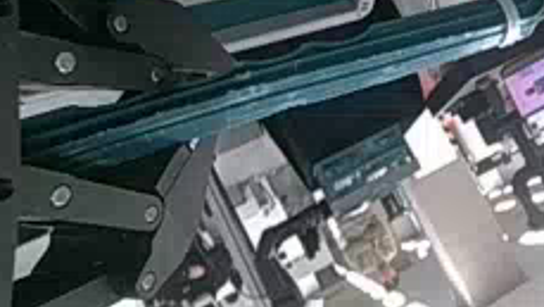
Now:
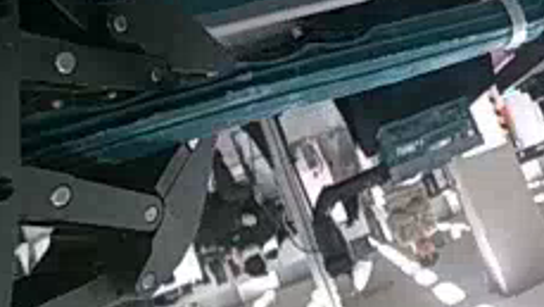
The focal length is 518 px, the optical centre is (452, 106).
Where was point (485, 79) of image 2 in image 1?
[418, 104]
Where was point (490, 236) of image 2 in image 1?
[452, 252]
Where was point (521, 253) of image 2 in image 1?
[483, 267]
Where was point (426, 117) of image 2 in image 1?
[360, 149]
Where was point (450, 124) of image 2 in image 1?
[385, 154]
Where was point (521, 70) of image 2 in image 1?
[447, 94]
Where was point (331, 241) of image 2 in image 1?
[278, 284]
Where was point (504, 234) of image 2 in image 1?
[466, 249]
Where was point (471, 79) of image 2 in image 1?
[405, 105]
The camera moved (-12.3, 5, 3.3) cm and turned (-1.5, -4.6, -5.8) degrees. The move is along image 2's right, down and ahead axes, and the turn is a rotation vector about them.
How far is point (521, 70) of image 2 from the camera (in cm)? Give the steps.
In image 1: (447, 94)
Lens distortion: small
With the camera's turn undone = (447, 94) rotated by (1.5, 4.6, 5.8) degrees = (491, 82)
Shift in x = 491 - 521 = -30 px
Pixels from centre = 491 - 452 = 39 px
Depth = (focal length × move right - pixels from centre × move ahead) / shift = (518 × (-12.3) - 39 × 3.3) / (-30) = (-6371.4 - 128.7) / (-30) = -6500.1 / (-30) = 216.7 cm
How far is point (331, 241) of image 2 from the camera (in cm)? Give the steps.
In image 1: (278, 284)
Lens distortion: small
With the camera's turn undone = (278, 284) rotated by (1.5, 4.6, 5.8) degrees = (309, 249)
Shift in x = 309 - 331 = -22 px
Pixels from centre = 309 - 452 = -143 px
Depth = (focal length × move right - pixels from centre × move ahead) / shift = (518 × (-12.3) - (-143) × 3.3) / (-22) = (-6371.4 - (-471.9)) / (-22) = -5899.5 / (-22) = 268.2 cm
